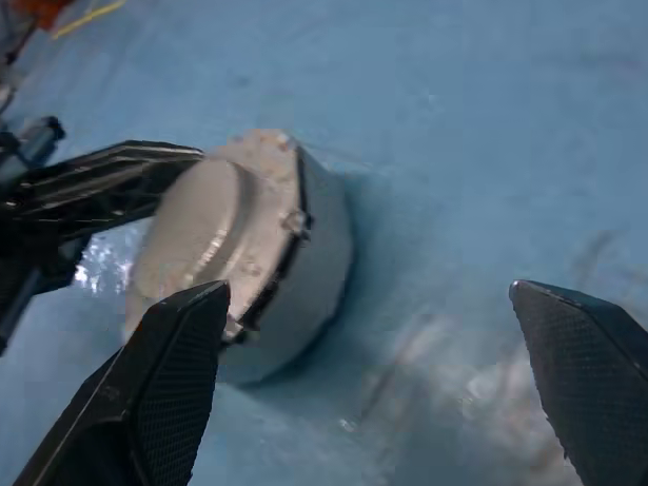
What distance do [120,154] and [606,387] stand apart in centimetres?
16.4

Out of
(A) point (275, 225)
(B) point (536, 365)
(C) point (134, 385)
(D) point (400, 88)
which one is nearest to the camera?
(C) point (134, 385)

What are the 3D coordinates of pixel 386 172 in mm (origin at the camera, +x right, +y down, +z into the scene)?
(28, -32, 188)

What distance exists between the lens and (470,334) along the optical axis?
0.14 meters

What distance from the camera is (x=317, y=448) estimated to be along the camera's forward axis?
15.0cm

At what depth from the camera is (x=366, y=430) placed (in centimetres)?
14.3

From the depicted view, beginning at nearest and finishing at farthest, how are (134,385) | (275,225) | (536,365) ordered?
(134,385), (536,365), (275,225)

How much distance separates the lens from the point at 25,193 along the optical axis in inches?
6.04

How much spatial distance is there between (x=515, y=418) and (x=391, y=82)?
0.533 feet

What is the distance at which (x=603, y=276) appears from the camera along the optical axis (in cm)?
12.4

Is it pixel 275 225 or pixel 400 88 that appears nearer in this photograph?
pixel 275 225

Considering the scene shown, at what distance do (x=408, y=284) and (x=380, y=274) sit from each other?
1.3 cm

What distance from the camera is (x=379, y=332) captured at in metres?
0.15

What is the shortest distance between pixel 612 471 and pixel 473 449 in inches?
2.41

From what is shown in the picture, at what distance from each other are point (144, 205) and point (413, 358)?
120 millimetres

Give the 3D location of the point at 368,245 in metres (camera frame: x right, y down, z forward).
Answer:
(0.019, 0.001, 0.175)

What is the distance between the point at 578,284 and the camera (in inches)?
5.00

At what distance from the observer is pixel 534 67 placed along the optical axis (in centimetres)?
16.8

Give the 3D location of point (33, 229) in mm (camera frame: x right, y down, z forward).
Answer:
(-112, -5, 158)

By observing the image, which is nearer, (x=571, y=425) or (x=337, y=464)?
(x=571, y=425)

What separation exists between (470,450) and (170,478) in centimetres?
9.1

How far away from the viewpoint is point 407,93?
0.663ft

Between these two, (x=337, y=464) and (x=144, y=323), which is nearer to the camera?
(x=144, y=323)
